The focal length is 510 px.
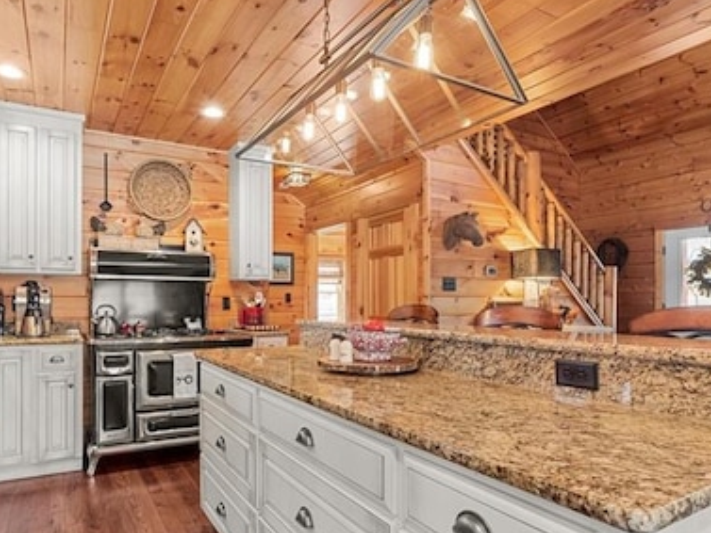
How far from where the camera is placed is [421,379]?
1.91 m

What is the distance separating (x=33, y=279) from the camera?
3.84 metres

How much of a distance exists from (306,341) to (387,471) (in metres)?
1.89

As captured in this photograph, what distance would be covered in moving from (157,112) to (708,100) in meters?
5.73

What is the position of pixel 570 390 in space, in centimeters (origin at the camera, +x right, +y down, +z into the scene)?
(65, 39, 160)

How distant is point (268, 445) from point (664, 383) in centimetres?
128

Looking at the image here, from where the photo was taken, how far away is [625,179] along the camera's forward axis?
7.06 metres

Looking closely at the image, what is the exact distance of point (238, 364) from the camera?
228 cm

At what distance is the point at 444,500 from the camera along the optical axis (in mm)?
1076

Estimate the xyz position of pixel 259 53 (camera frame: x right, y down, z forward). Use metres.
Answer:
(-0.57, -1.23, 2.95)

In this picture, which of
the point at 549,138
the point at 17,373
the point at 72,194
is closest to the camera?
the point at 17,373

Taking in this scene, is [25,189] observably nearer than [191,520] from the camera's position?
No

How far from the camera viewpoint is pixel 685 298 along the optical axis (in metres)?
6.39

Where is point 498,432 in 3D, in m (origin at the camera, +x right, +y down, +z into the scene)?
(0.33, 0.39, 1.19)

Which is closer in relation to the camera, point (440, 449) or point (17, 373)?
point (440, 449)

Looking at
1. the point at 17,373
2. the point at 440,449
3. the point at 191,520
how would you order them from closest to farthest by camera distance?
the point at 440,449
the point at 191,520
the point at 17,373

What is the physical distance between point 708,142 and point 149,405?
670 cm

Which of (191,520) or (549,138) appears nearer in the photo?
(191,520)

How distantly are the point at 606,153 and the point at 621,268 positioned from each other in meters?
1.58

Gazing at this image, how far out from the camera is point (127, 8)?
243 centimetres

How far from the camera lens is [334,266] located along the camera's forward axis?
8.89 meters

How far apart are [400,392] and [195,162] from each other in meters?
3.71

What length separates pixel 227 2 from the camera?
7.96ft
